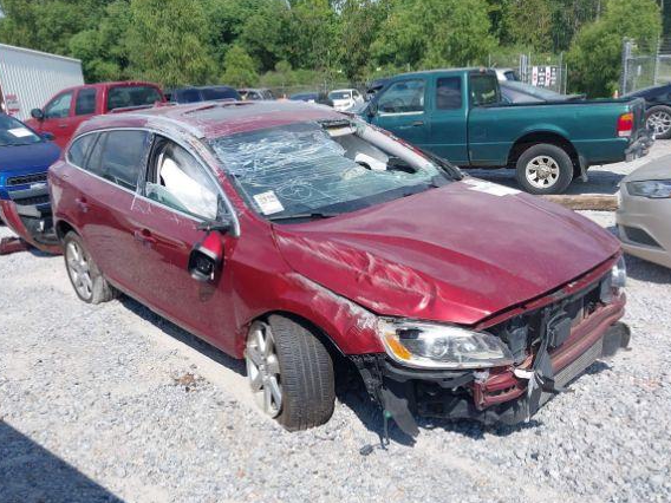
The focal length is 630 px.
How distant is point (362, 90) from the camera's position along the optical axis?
40.7 meters

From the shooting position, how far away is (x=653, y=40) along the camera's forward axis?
23.3 metres

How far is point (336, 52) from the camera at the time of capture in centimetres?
4834

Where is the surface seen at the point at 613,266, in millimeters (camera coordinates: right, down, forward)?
(1602, 85, 3569)

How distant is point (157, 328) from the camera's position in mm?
5130

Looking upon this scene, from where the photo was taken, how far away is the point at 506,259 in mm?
3144

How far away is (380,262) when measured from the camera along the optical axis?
308cm

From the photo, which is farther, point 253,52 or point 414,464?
point 253,52

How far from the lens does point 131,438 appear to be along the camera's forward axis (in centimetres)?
358

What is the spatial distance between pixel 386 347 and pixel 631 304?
9.81ft

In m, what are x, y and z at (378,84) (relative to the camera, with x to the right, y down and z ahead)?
(0.79, -3.04, 11.42)

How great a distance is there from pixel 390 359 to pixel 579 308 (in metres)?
1.20

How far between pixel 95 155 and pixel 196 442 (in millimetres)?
2819

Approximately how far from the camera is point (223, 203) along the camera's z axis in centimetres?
370

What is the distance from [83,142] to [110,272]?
1.25m

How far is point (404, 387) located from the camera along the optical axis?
2.98 metres

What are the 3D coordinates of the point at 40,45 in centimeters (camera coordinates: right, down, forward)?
(-2462, -1722, 5299)

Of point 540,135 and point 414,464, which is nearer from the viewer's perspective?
point 414,464

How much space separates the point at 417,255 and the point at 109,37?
54.5 meters

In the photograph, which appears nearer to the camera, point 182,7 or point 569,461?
point 569,461

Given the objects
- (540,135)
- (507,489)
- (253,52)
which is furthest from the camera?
(253,52)

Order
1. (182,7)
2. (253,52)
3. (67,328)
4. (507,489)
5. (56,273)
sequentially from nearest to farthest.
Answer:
(507,489)
(67,328)
(56,273)
(182,7)
(253,52)

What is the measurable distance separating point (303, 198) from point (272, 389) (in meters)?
1.14
